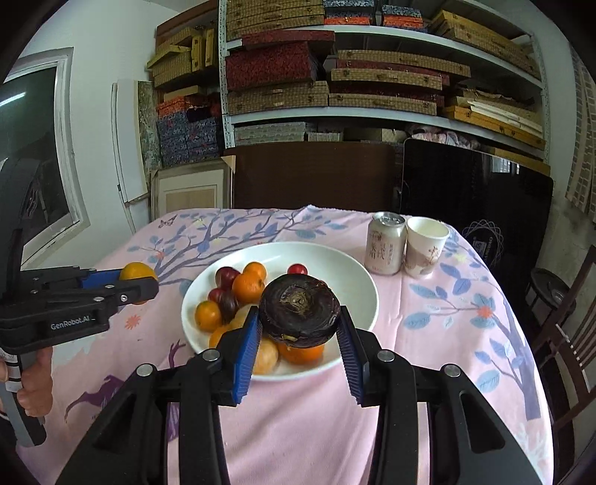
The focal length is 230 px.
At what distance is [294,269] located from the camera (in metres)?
0.336

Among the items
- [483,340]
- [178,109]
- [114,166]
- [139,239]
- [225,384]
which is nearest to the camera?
[225,384]

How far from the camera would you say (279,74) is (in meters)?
0.805

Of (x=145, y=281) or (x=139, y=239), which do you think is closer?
(x=145, y=281)

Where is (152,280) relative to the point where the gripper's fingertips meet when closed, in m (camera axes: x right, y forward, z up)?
(-0.120, 0.028, 0.016)

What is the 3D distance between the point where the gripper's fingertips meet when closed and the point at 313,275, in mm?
230

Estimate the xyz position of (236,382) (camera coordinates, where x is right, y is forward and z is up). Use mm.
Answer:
(-21, 68, -44)

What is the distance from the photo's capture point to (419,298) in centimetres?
29.9

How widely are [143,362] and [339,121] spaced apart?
126.6 cm

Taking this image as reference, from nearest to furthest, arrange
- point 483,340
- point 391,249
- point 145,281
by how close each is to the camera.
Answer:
1. point 145,281
2. point 483,340
3. point 391,249

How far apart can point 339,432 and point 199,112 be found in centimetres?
170.3

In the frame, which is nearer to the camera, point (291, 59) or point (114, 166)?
point (291, 59)

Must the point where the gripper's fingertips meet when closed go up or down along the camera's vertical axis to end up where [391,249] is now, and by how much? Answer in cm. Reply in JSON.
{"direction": "up", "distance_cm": 4.3}

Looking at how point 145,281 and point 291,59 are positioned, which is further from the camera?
point 291,59

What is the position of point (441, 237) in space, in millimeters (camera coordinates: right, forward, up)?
(206, 287, 24)

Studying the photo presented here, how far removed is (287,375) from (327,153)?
103.4cm

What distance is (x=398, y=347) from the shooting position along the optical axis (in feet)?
0.776

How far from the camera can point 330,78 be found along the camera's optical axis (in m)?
0.844

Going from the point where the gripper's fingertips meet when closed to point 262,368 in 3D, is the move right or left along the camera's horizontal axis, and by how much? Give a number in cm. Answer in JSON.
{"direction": "left", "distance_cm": 3.5}

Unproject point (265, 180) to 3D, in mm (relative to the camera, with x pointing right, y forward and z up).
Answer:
(-176, 1146, 382)

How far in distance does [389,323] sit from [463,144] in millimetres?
1155

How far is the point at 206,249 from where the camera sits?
1.509 feet

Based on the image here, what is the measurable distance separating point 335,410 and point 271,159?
112.8cm

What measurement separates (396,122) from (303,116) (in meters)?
0.489

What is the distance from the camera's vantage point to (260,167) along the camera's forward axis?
1.126 m

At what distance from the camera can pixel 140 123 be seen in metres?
1.056

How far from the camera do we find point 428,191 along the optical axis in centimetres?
88.8
